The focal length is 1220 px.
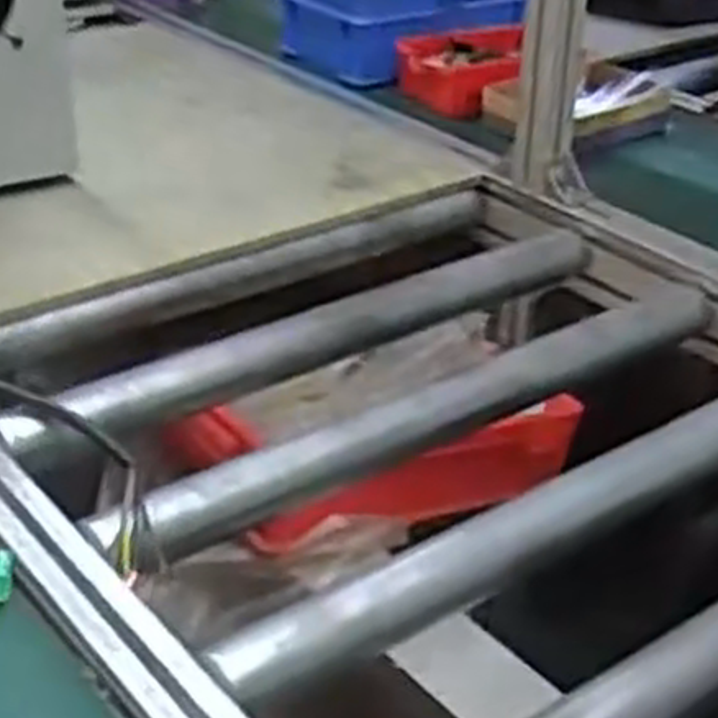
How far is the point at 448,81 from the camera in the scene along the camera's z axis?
1453mm

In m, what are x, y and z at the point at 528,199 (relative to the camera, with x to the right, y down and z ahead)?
(0.173, -0.161, 1.247)

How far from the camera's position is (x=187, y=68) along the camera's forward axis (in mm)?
1535

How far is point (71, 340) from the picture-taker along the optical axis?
1055 mm

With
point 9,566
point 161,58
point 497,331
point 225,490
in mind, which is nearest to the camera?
point 9,566

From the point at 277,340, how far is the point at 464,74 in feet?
1.872

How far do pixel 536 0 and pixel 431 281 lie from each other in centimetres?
28.8

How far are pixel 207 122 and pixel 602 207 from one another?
0.449 meters

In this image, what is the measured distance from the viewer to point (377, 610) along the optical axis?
709mm

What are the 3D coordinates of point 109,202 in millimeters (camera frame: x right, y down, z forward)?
(-242, -150, 1195)

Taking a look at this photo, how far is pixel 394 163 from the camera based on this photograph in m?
1.288

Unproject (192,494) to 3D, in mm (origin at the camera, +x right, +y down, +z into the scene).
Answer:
(-110, 90, 807)

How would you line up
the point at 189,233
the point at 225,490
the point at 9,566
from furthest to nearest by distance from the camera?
the point at 189,233
the point at 225,490
the point at 9,566

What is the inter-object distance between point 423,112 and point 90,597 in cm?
93.6

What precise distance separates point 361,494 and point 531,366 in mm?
241

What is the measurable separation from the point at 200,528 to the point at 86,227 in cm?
44.7

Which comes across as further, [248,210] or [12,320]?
[248,210]

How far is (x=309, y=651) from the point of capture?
69.1cm

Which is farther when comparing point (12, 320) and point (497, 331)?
point (497, 331)

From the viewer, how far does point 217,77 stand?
150.9 cm

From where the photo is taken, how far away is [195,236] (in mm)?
1138

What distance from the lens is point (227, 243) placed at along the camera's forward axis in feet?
3.724

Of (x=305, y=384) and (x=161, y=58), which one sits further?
(x=161, y=58)
